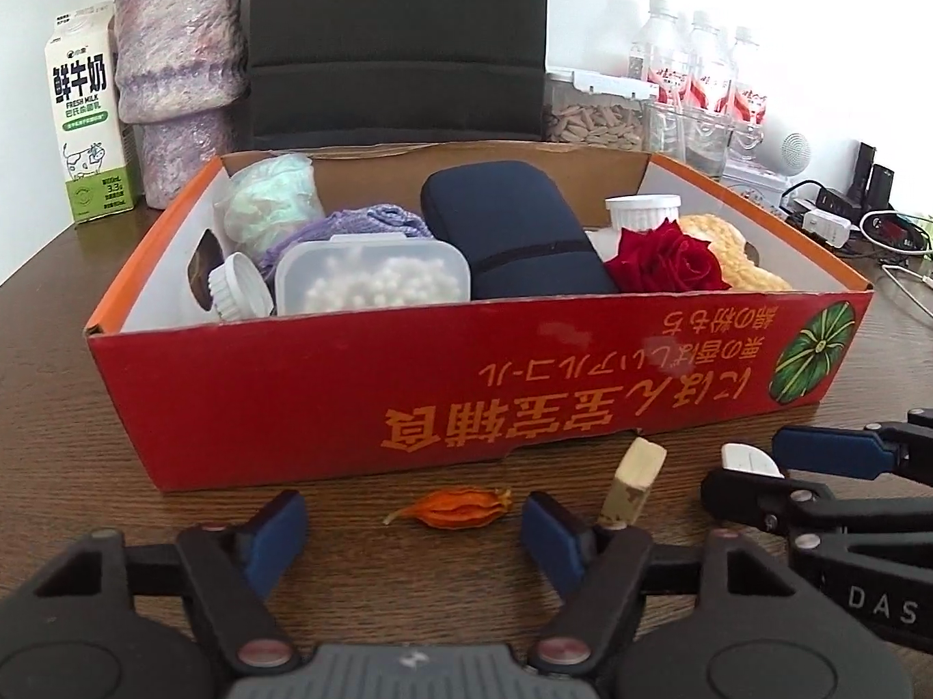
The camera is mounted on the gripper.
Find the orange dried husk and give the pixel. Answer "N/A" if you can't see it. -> [452, 509]
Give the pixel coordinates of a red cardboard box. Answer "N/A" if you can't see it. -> [353, 400]
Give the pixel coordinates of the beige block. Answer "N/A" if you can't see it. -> [633, 482]
